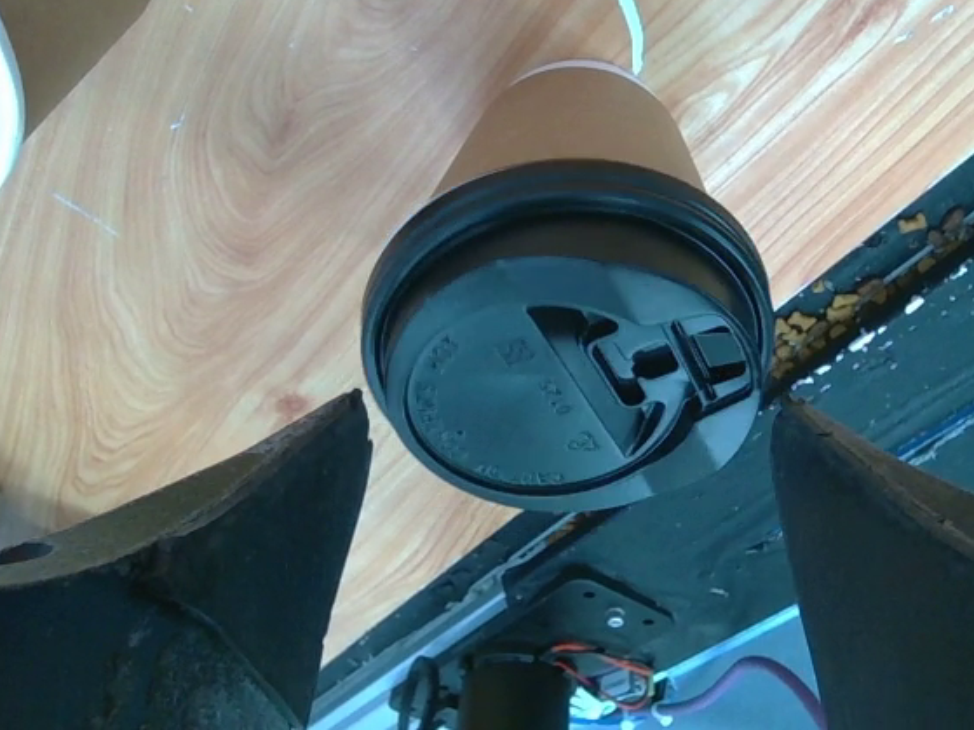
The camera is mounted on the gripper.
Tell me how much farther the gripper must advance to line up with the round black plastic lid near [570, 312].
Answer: approximately 0.8 cm
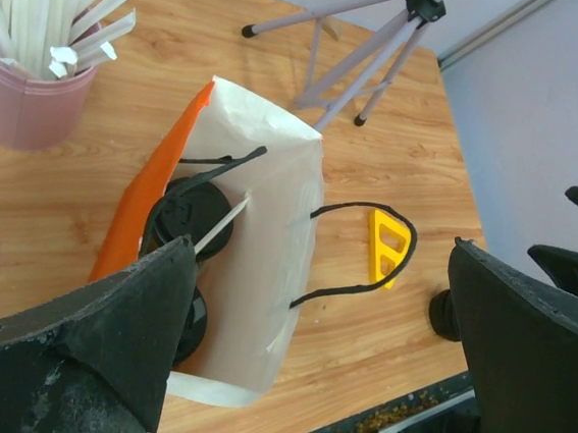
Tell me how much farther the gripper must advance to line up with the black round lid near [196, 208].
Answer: approximately 19.3 cm
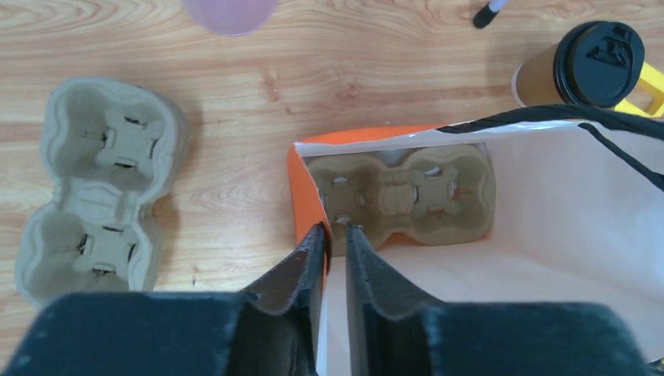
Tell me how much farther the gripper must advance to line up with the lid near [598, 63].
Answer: approximately 22.3 cm
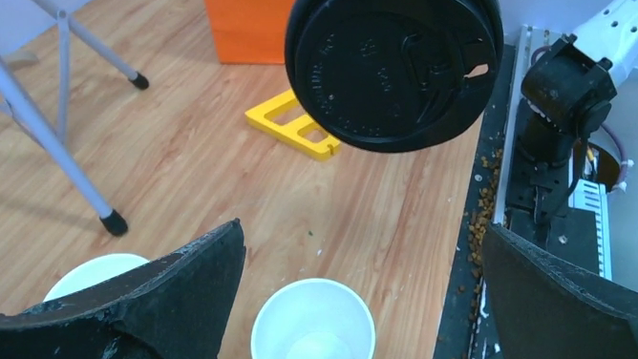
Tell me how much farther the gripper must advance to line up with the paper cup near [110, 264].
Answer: approximately 6.9 cm
